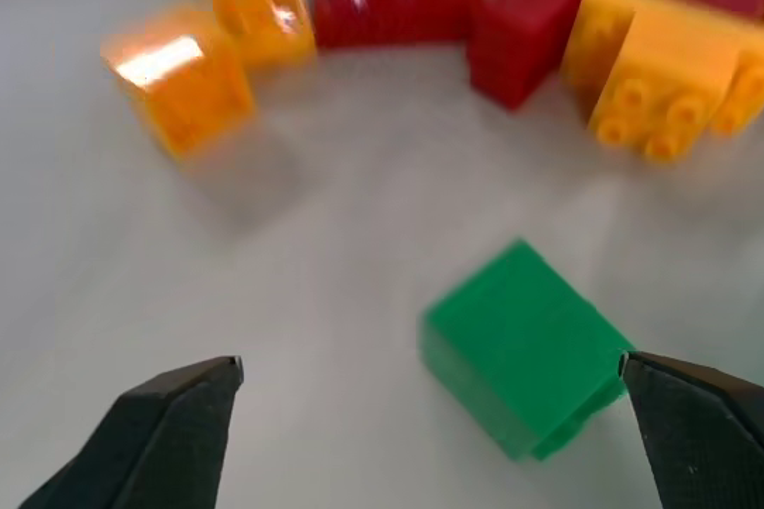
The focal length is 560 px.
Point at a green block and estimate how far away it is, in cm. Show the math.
Pixel: (523, 351)
Edges: (463, 283), (587, 419)
Apparent span = sqrt((587 - 463)^2 + (419 - 283)^2) = 184 px
Physical span ≈ 4.3 cm
Depth = focal length * physical span / apparent span = 560 * 4.3 / 184 = 13.1 cm
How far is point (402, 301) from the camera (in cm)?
16.0
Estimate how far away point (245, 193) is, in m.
0.17
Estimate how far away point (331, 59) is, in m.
0.19
